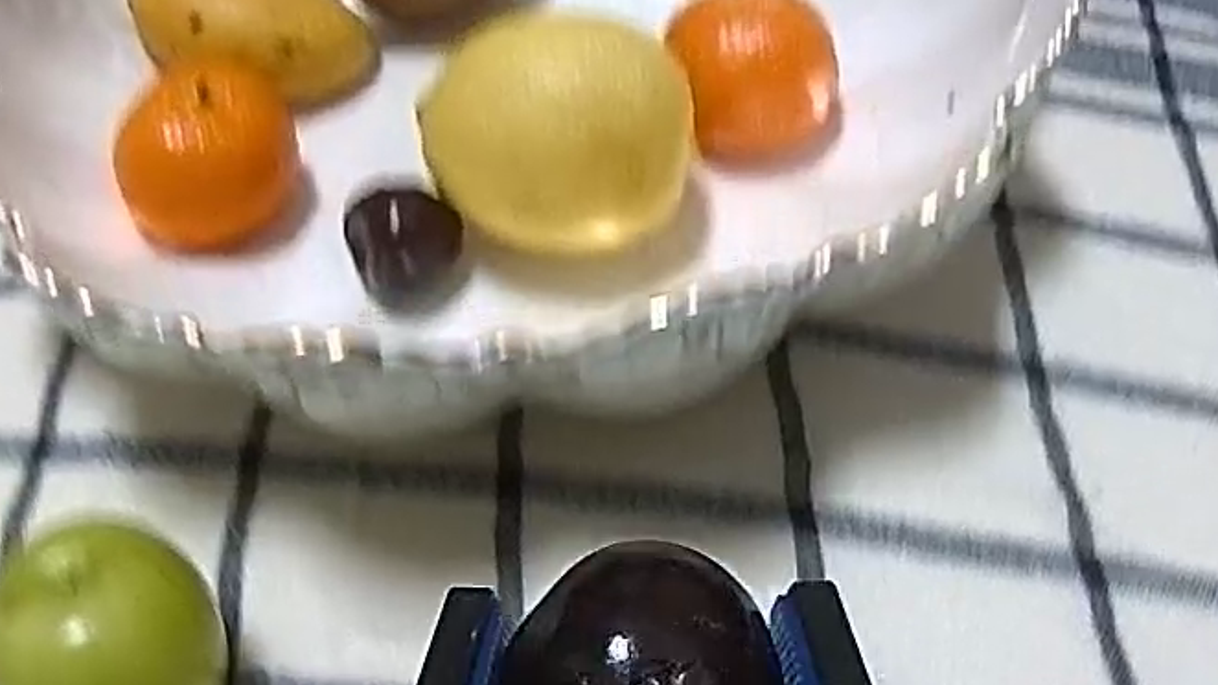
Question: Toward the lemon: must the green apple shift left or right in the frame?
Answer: right

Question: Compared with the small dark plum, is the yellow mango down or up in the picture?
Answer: up

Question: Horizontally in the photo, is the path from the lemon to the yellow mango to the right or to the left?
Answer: left

